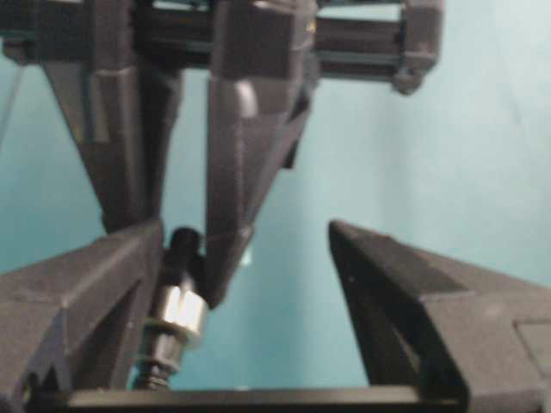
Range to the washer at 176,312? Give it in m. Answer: 0.135 m.
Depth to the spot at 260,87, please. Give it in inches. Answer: 4.1 in.
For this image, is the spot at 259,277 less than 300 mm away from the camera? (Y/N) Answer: Y.
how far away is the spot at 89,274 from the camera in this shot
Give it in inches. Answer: 3.7 in.
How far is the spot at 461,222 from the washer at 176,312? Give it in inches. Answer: 6.4 in.
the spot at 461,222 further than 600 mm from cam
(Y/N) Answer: N.
